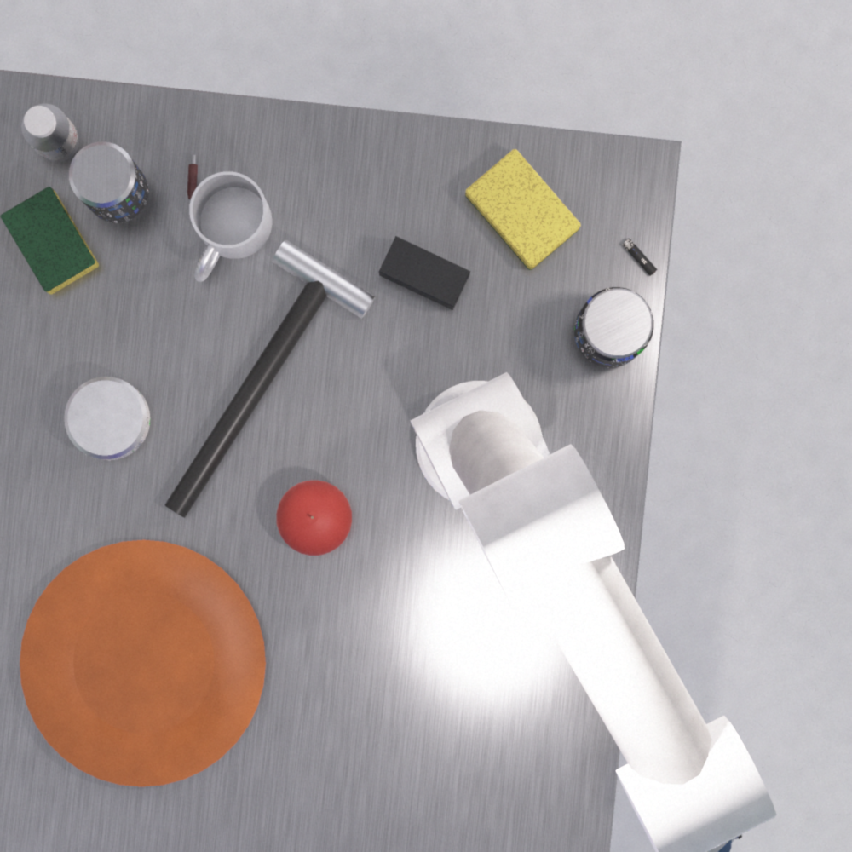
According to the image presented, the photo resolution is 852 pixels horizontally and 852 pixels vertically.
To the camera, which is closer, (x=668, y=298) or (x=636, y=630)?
(x=636, y=630)

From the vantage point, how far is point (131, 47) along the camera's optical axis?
3266 mm

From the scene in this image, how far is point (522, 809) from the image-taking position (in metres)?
2.434

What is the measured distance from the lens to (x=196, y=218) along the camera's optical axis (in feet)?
7.911

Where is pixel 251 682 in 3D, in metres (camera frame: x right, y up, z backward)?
(-0.179, -0.264, -2.427)

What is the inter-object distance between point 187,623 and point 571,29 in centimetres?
120.6

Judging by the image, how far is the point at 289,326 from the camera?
2432 mm

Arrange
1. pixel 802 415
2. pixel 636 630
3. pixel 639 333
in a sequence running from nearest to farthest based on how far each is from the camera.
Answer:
pixel 636 630 → pixel 639 333 → pixel 802 415

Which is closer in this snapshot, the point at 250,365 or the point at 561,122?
the point at 250,365

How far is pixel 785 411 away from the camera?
10.641 ft

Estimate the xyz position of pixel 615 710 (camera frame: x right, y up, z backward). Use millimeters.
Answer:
(162, -244, -2024)

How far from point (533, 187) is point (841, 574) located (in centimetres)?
102.4

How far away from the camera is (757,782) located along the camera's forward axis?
203.4 cm

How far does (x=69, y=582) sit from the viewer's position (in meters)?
2.431

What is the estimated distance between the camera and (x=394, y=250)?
2.423 metres

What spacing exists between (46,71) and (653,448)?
0.985 m

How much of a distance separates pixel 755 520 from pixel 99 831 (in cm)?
116.1
